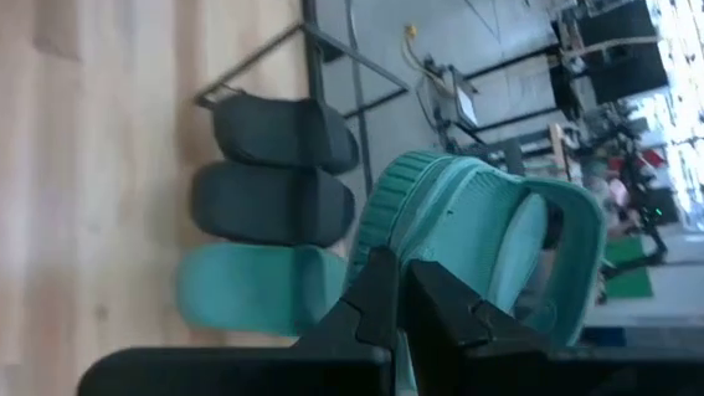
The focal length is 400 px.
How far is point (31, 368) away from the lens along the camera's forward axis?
1.037 feet

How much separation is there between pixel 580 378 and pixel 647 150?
12.917ft

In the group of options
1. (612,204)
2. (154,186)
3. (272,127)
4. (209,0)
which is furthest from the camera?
(612,204)

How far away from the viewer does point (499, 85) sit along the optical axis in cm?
390.3

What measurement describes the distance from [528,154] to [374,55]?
5.083ft

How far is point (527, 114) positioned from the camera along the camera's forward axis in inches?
126.71

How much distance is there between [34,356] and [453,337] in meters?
0.382

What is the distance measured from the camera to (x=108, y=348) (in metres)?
0.361

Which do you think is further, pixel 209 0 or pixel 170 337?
pixel 209 0

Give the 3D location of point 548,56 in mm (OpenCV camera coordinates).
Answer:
(1464, -1056, 2956)

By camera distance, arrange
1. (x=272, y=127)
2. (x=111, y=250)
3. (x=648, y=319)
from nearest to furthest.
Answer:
(x=111, y=250)
(x=272, y=127)
(x=648, y=319)

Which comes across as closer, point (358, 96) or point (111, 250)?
point (111, 250)

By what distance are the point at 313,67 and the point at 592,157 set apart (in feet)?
9.237

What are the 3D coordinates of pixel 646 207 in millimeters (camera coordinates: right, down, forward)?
(2284, 77, 3064)

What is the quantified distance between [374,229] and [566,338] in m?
0.101

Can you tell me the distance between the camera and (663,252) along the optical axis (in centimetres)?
298.9

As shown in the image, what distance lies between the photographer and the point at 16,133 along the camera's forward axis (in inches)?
13.21

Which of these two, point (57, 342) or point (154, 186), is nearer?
point (57, 342)

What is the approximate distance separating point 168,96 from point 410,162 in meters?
0.412

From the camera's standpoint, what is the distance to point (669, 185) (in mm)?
3165

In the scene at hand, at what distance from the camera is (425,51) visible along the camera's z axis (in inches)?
129.50

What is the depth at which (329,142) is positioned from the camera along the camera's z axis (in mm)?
500

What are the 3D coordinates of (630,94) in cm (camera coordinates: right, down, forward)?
(192.6, -71.4, 272.8)
